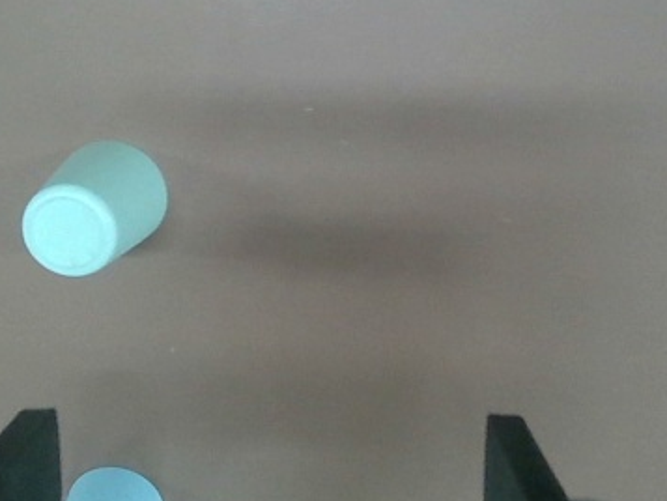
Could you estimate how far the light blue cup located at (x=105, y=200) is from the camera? About 42.0 cm.
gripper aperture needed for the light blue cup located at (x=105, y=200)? About 6.4 cm.
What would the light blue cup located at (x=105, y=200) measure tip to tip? About 10.0 cm.
